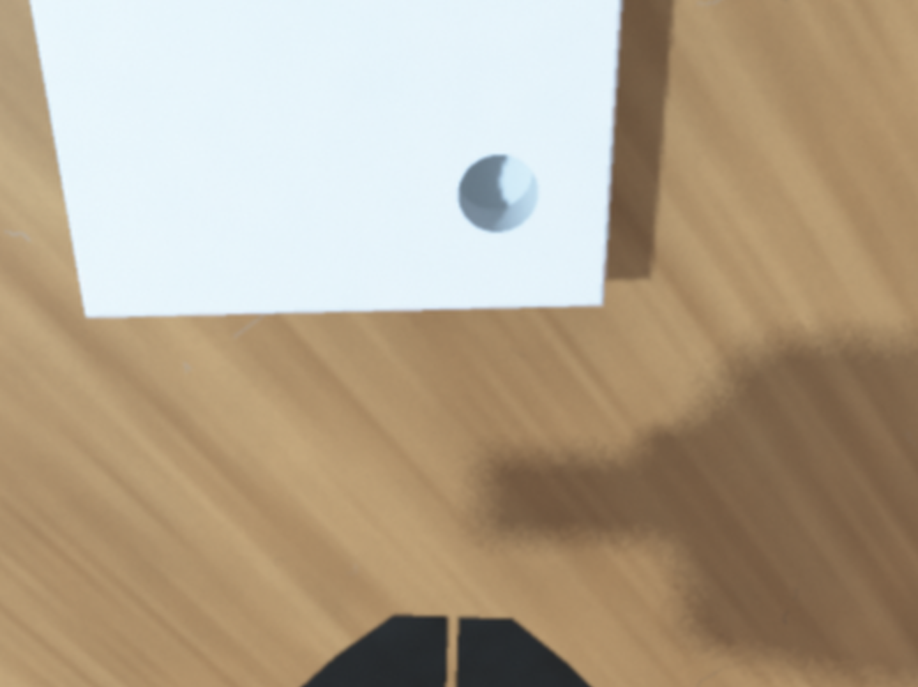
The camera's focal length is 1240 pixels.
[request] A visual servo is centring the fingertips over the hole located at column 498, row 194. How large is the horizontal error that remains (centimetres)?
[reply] about 3.7 cm
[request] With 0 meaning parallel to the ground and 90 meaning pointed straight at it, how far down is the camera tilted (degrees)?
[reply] about 64°
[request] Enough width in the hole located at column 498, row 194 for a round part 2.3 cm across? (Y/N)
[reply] N
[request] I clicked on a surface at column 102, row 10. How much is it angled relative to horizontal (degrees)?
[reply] about 0°
